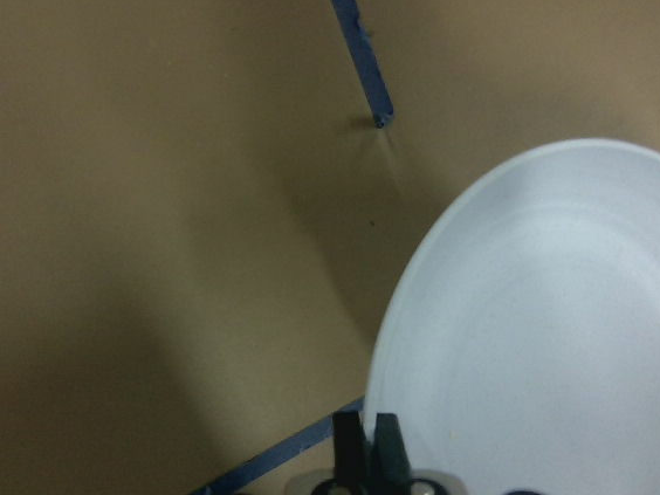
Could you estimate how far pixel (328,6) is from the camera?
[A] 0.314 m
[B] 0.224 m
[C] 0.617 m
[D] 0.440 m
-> [B] 0.224 m
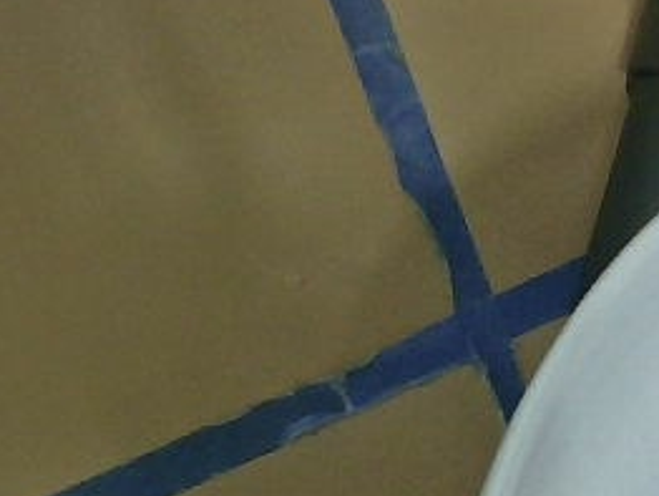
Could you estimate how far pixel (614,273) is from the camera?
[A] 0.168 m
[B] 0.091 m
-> [A] 0.168 m
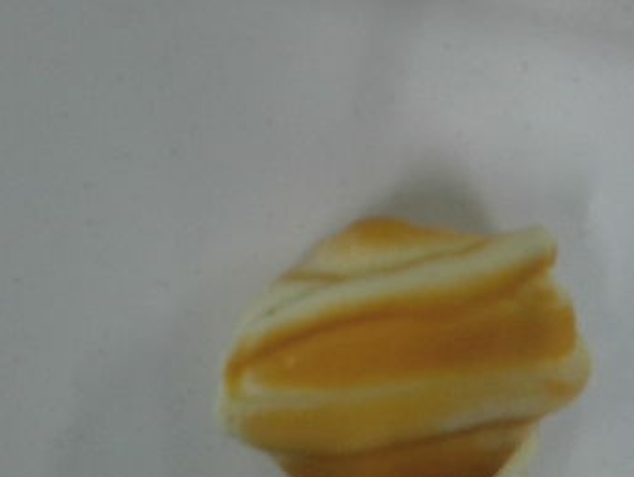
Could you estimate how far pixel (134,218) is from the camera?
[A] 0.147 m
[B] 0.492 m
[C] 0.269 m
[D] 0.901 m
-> [A] 0.147 m
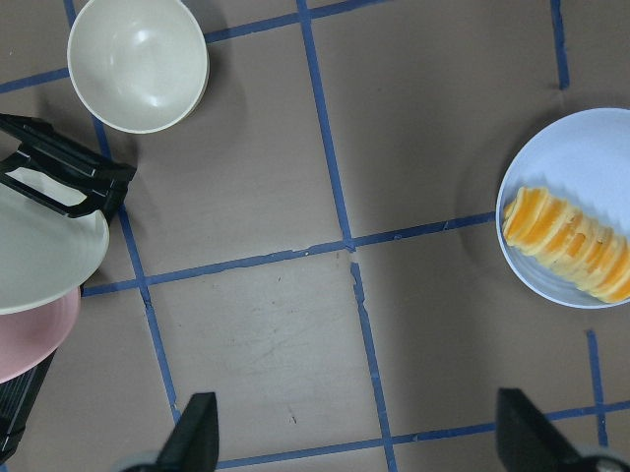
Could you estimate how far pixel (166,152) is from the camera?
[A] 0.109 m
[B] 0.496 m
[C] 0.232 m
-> [B] 0.496 m
